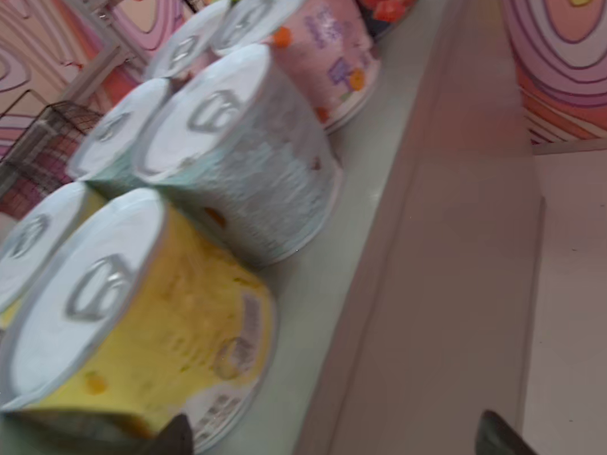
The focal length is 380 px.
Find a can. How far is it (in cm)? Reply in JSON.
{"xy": [139, 333], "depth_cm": 11.0}
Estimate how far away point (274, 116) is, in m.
0.147
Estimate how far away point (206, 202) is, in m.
0.151
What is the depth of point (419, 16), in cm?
23.3
